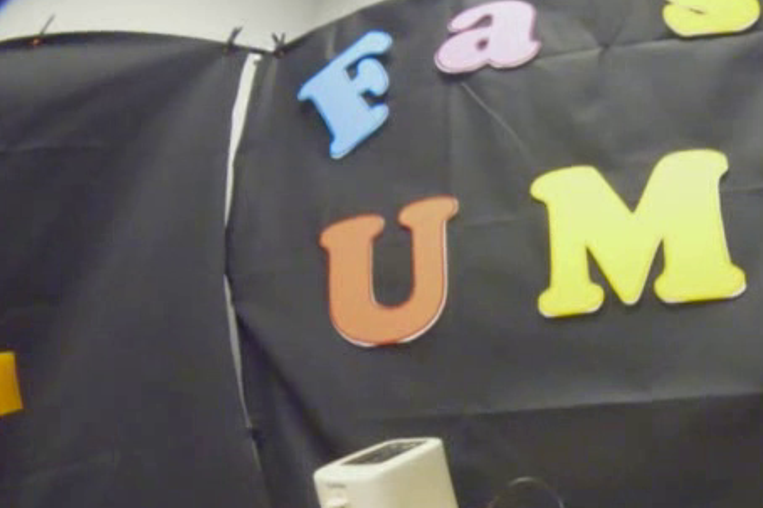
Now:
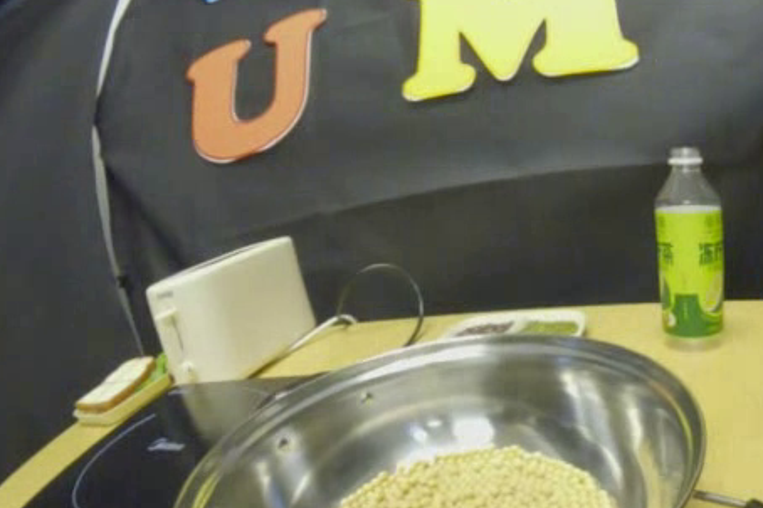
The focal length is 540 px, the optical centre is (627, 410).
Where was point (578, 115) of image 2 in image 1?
[696, 340]
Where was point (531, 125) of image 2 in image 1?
[655, 349]
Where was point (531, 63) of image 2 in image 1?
[653, 287]
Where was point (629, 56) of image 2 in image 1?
[738, 284]
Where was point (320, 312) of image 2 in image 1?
[464, 506]
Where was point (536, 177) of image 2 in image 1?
[662, 398]
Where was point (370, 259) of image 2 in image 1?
[514, 469]
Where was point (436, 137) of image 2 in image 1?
[569, 352]
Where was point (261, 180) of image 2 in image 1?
[403, 370]
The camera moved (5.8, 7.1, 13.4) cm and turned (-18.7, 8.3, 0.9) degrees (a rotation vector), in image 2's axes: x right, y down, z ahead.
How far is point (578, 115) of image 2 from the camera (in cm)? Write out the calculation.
Same point in image 1: (696, 340)
Lens distortion: too large to triangulate
Estimated depth ≈ 66.4 cm
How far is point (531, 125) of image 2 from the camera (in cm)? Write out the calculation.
Same point in image 1: (655, 349)
Lens distortion: too large to triangulate
Estimated depth ≈ 67.4 cm
